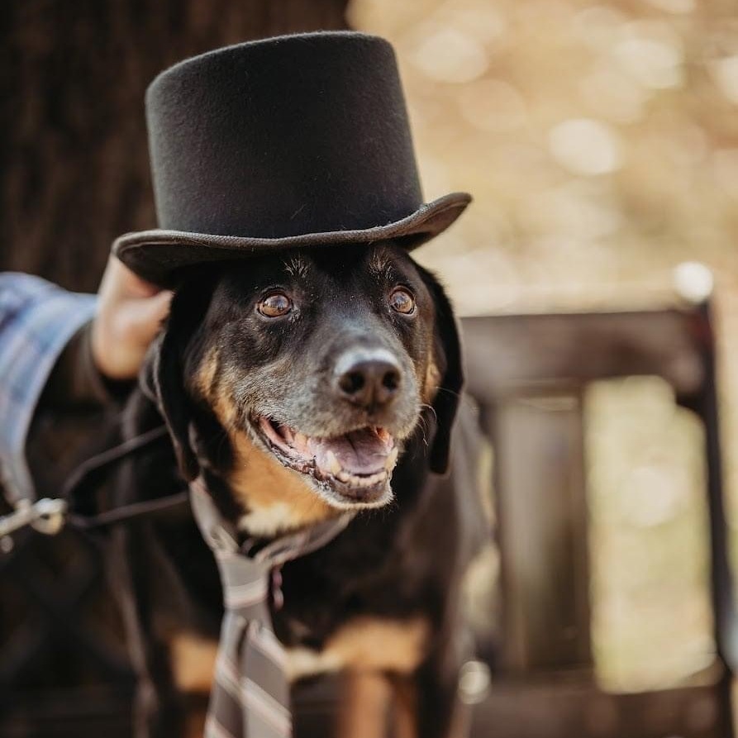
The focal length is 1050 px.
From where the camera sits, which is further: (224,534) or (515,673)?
(515,673)

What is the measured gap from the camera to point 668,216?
932 centimetres

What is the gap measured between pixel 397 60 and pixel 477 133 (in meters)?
7.59

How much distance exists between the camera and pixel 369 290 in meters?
2.15

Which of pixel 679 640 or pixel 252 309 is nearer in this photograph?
pixel 252 309

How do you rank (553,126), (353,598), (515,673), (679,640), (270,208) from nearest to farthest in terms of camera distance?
(270,208) < (353,598) < (515,673) < (679,640) < (553,126)

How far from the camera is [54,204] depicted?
12.3 ft

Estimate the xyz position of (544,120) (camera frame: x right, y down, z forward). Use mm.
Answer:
(1571, -2231, 9445)

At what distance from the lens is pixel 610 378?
356cm

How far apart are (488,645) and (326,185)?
2.41m

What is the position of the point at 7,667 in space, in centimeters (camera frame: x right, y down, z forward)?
(-126, 104, 367)

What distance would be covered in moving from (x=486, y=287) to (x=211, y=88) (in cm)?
773

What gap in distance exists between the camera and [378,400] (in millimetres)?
1997

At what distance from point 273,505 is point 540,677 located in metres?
1.56

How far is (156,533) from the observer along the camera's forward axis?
2551mm

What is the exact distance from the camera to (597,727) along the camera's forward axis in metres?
3.59

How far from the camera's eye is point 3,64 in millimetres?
3723

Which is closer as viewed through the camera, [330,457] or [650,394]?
[330,457]

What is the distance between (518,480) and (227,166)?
6.09ft

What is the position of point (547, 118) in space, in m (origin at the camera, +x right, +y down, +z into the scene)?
(1.60, -2.25, 9.45)

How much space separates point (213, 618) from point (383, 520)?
1.57 ft

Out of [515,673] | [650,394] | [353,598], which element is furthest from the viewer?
[650,394]

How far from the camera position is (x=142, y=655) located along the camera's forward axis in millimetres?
2607
